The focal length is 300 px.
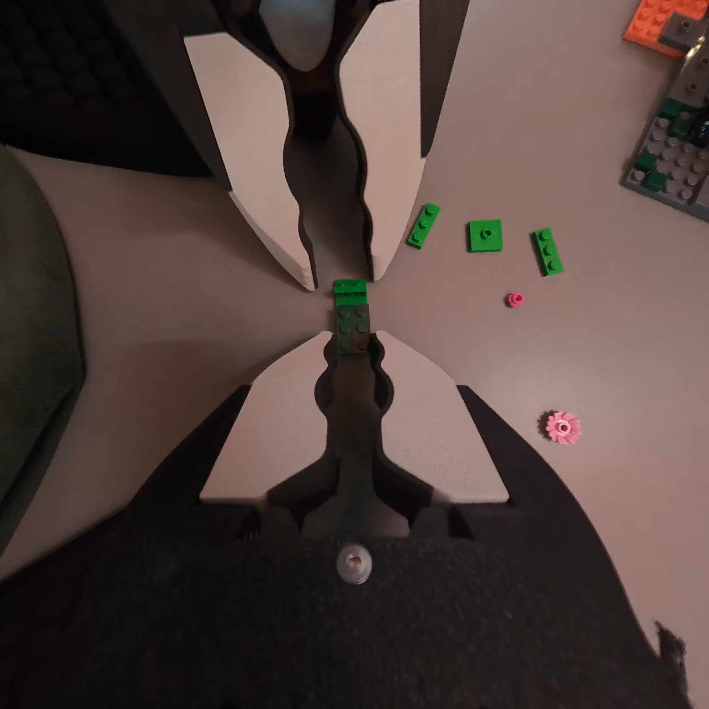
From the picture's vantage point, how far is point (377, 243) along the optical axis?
13.2 centimetres

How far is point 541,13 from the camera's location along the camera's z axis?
6.66 inches

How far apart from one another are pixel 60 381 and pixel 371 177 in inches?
7.00

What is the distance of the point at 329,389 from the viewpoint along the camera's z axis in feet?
0.35

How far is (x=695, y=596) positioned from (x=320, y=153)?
282 mm

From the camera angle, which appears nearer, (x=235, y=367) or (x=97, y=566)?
(x=97, y=566)

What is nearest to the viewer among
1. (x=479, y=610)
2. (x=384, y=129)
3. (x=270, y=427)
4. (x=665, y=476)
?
(x=479, y=610)

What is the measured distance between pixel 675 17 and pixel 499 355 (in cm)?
20.4

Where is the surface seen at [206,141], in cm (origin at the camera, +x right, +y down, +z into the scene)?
(-5.1, -7.3, 10.2)

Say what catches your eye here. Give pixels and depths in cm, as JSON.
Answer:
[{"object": "pink stud", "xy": [515, 299], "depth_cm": 15.1}, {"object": "pink flower", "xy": [562, 427], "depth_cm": 14.2}, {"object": "grey baseplate", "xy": [675, 165], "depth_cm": 15.3}, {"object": "orange plate", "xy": [652, 27], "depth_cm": 16.0}, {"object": "dark green plate", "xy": [353, 330], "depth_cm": 14.7}]

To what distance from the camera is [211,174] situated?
0.541 feet

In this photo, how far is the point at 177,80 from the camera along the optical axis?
9.1 centimetres

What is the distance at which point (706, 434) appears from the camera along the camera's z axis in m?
0.14

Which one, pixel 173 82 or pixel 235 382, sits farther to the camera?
pixel 235 382

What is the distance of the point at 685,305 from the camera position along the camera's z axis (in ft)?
0.49

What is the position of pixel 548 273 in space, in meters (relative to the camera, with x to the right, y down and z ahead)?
(0.098, -0.041, 0.150)

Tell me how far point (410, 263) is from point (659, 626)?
0.663ft

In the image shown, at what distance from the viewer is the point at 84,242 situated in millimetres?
166
